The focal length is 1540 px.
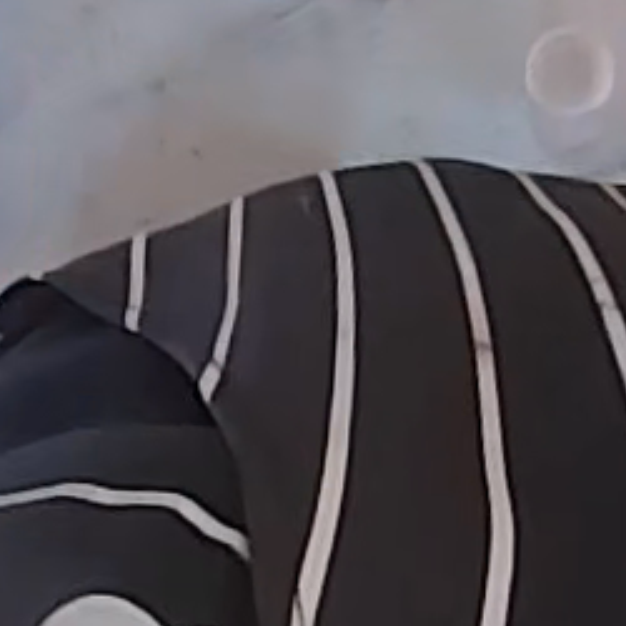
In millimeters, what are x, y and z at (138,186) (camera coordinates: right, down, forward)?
(-62, -45, 551)

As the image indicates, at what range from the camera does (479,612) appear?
0.646ft

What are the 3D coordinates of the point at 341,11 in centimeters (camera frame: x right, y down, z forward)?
(1.0, -10.6, 54.4)

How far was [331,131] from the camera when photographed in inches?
21.66

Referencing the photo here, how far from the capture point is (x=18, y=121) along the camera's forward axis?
21.39 inches

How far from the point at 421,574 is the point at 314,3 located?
0.371 metres

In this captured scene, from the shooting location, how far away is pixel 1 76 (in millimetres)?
540

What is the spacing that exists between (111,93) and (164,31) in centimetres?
2.9

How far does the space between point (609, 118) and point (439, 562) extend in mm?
354

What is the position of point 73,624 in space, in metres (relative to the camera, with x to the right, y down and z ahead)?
(-0.028, 0.036, 0.181)

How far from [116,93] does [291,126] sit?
63 mm

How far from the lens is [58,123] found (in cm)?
54.5

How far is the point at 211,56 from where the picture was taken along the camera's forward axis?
1.797 feet

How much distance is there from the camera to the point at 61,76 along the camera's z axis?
1.781 feet

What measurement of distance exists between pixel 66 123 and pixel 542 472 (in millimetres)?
350

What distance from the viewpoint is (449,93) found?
541mm

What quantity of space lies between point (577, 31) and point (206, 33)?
13.0cm

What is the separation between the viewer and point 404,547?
20.5 cm
